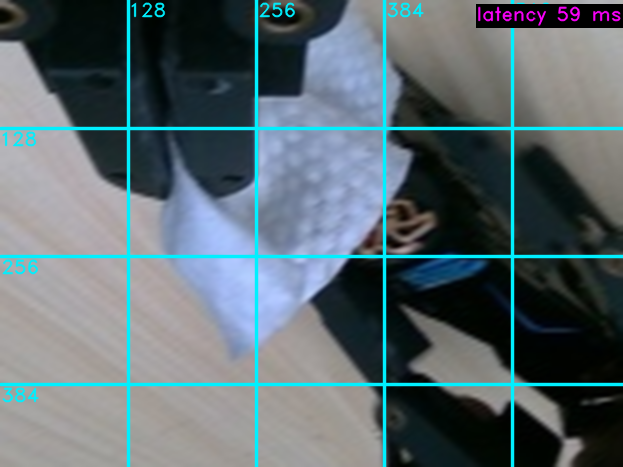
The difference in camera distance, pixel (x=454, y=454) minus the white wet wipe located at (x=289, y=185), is five centimetres.
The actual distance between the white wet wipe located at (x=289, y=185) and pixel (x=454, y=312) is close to nine centimetres.
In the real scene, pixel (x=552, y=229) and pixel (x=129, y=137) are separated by ten centimetres, point to point.
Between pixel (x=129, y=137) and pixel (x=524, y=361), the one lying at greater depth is pixel (x=524, y=361).
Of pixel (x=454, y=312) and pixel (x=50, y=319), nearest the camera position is pixel (x=454, y=312).
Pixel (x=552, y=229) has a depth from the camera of sixteen centimetres.
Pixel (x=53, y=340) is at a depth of twenty-seven centimetres.
